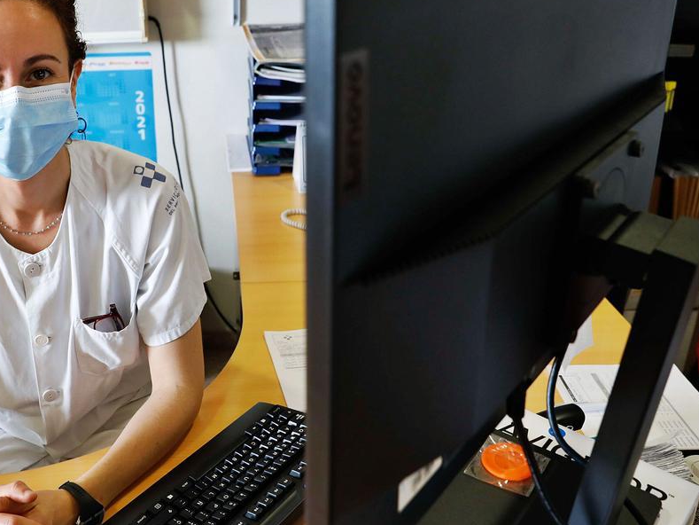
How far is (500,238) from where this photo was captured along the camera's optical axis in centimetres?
44

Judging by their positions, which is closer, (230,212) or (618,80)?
(618,80)

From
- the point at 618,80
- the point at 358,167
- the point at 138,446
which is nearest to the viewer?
the point at 358,167

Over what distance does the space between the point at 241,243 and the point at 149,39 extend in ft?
3.23

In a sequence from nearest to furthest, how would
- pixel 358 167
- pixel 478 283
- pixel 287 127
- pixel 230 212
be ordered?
pixel 358 167 < pixel 478 283 < pixel 287 127 < pixel 230 212

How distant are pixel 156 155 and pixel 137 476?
175 centimetres

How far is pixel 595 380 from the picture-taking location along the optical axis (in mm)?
1211

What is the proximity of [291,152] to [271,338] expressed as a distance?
3.43 ft

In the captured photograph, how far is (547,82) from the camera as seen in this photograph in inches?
19.7

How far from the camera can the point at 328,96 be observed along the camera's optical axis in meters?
0.31

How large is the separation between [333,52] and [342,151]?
4 centimetres

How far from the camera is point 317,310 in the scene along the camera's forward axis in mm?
358

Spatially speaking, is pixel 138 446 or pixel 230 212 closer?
pixel 138 446

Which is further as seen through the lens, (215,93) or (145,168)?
(215,93)

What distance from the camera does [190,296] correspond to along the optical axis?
1233 mm

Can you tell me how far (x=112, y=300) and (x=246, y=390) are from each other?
28 cm

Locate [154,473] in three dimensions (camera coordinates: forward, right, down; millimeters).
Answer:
(995, -259, 279)

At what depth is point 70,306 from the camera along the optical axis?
1205mm

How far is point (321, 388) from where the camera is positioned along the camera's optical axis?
37 cm

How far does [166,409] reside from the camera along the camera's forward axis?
1.06m

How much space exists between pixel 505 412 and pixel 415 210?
258 mm

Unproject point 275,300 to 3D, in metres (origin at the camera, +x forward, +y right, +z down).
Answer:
(1.48, -0.14, 0.07)

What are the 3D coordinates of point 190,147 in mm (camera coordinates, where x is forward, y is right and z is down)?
(2565, -545, -392)
